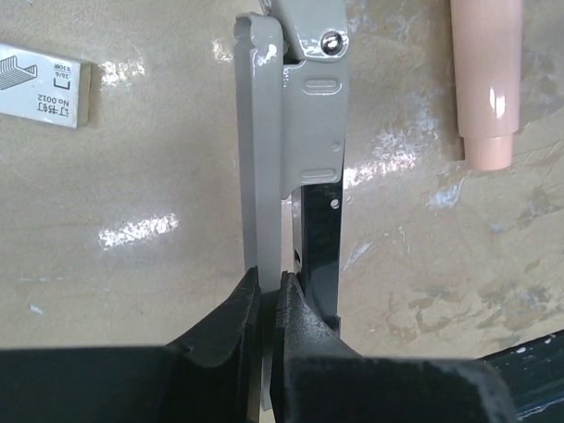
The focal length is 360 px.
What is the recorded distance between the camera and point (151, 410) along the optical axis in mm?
30

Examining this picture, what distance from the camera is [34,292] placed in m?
0.207

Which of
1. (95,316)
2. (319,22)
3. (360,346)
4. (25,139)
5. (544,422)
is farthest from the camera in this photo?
(544,422)

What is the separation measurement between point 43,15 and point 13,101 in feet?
0.143

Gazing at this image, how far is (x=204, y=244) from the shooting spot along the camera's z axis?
0.215 meters

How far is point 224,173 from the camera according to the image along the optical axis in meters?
0.205

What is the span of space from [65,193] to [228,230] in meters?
0.089

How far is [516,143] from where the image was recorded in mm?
228

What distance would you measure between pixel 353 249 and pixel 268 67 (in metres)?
0.161

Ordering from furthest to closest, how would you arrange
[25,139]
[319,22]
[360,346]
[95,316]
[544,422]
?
[544,422]
[360,346]
[95,316]
[25,139]
[319,22]

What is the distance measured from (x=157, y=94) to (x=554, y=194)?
0.264 metres

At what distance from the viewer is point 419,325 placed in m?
0.257

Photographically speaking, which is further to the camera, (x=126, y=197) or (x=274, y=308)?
(x=126, y=197)

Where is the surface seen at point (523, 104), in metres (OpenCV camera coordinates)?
(0.152, -0.067, 0.221)

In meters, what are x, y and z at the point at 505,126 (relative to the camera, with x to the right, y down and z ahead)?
(0.122, -0.046, 0.192)

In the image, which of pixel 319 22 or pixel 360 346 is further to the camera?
pixel 360 346

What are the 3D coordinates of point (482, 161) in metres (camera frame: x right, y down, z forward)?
(0.116, -0.029, 0.203)

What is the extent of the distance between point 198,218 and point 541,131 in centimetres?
22.5

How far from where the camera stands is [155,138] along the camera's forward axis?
194 millimetres

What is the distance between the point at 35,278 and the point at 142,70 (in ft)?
0.427

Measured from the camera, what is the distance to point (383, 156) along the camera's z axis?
0.711ft

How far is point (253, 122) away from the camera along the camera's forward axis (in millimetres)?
95

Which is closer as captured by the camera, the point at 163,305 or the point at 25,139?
the point at 25,139
